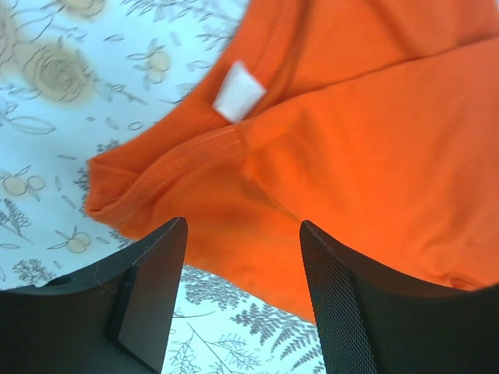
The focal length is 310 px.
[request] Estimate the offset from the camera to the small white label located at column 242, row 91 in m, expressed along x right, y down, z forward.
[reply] -0.001, -0.054, 0.167
